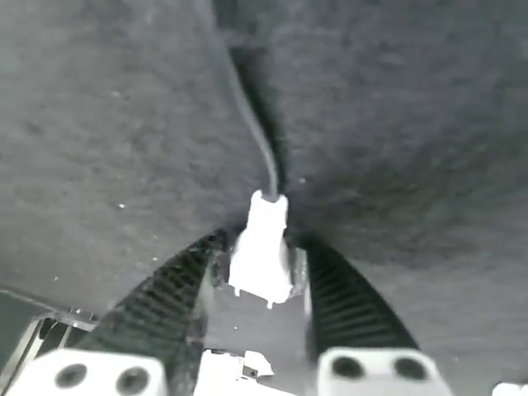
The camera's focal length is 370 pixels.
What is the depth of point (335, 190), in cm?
9.4
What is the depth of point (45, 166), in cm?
11.6
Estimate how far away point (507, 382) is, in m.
0.178
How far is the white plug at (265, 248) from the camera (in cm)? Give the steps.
True span: about 1.7 cm
Endpoints: (234, 247), (287, 250)
Span in pixels = sqrt((287 - 234)^2 + (250 - 247)^2) = 53 px
Depth = focal length * true span / span in pixels = 370 * 1.7 / 53 = 11.9 cm
